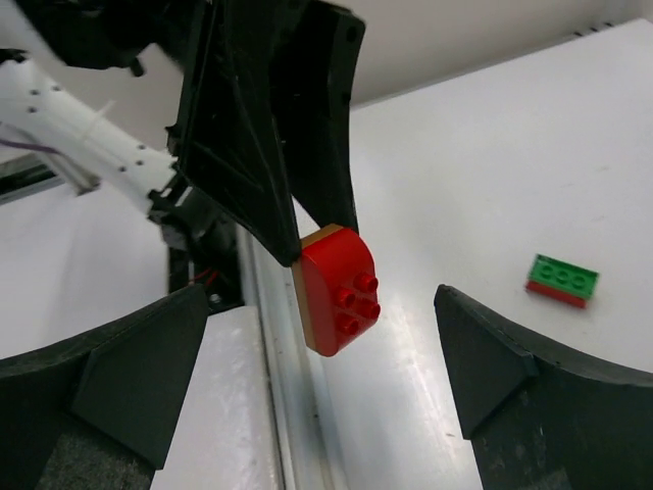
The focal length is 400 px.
Which would survive longer if the image were gradually cropped from the right: the red lego @ (337, 283) or the green block @ (576, 281)?
Answer: the red lego
To slide the green block @ (576, 281) toward the centre of the photo, which side of it should I push, right or left?
Answer: right
